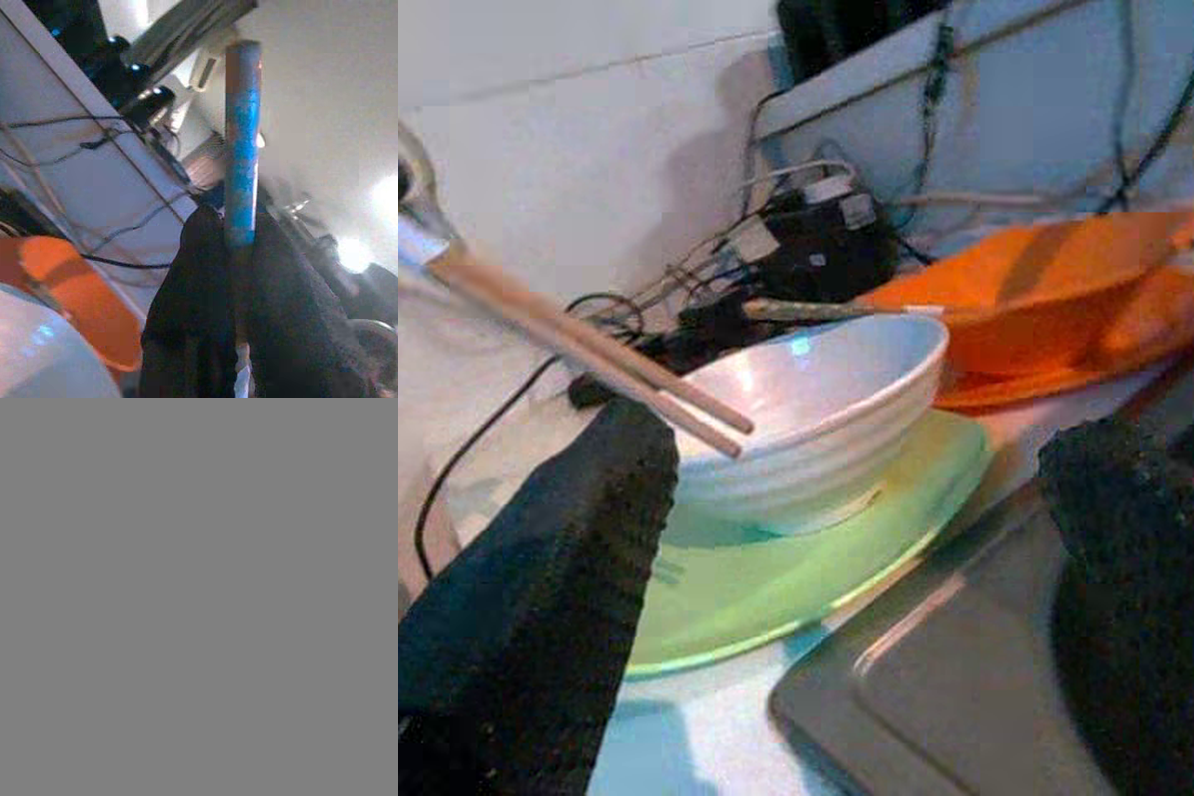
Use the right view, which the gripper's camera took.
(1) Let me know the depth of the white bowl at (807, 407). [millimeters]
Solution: Approx. 335 mm.
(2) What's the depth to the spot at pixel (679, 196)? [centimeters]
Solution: Approx. 85.6 cm.
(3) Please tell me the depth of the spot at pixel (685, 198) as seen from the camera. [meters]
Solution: Approx. 0.861 m.
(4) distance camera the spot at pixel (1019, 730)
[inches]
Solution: Approx. 6.9 in.
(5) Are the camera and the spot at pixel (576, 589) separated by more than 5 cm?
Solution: Yes.
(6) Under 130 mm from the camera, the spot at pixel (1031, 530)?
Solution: No.
